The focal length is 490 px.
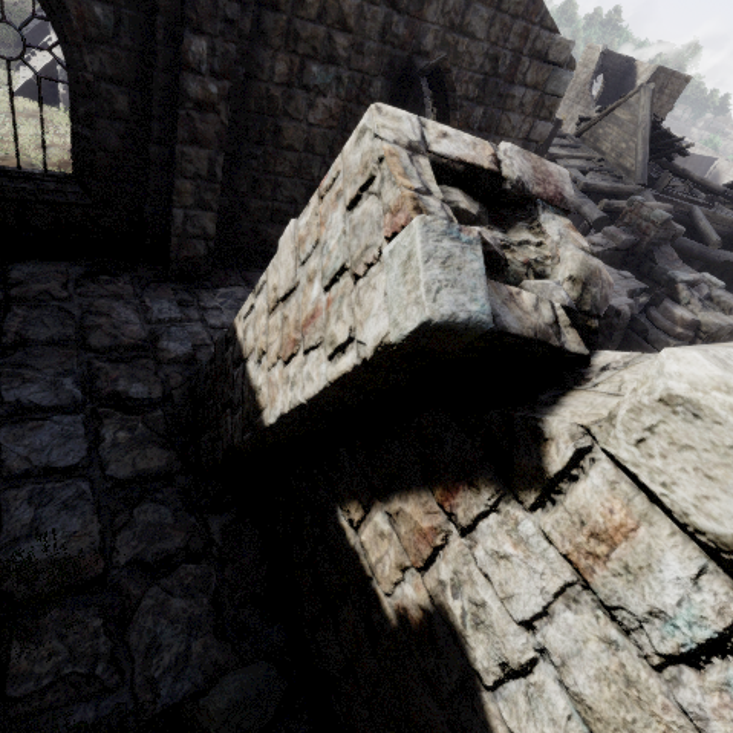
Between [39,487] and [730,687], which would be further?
[39,487]

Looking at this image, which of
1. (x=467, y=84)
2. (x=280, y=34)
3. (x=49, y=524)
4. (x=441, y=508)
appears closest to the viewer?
(x=441, y=508)

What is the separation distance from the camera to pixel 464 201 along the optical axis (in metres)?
2.60

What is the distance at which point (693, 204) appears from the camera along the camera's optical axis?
2151cm

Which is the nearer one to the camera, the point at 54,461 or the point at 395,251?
the point at 395,251

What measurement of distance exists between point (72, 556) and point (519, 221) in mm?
4682

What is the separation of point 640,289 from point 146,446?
10132 millimetres

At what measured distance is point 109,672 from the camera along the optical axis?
3.77 meters

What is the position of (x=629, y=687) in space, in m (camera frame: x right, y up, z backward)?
(0.97, -1.20, -1.93)

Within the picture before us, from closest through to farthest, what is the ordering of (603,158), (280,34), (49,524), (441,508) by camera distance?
(441,508) → (49,524) → (280,34) → (603,158)

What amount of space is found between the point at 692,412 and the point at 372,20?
8.58 m

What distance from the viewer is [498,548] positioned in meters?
2.41

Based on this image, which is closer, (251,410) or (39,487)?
(251,410)

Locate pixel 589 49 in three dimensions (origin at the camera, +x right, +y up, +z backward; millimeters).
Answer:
(18016, 25984, -42686)

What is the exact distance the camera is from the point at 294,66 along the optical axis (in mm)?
7848

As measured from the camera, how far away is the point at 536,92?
10488mm

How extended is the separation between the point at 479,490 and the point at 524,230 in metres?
1.45

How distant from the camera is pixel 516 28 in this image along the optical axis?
933 centimetres

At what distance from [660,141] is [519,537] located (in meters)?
29.8

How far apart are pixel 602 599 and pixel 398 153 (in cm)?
209

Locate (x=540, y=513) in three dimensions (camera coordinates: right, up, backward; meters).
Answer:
(0.74, -0.64, -2.19)

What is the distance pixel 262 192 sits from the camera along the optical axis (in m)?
8.95

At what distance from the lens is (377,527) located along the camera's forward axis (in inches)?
128
